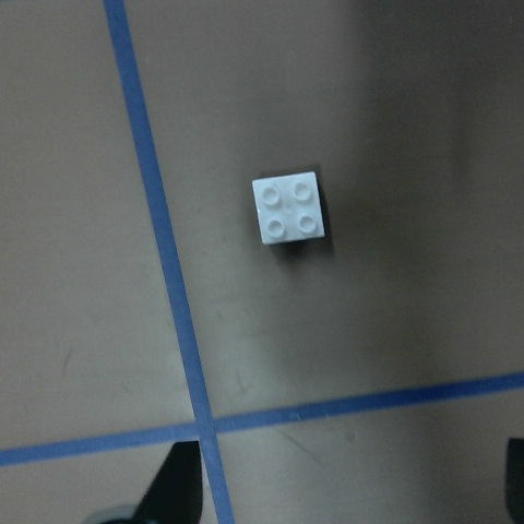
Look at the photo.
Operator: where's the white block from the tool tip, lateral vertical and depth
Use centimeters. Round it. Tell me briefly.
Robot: 3 cm left, 8 cm up and 11 cm forward in the hand's frame.
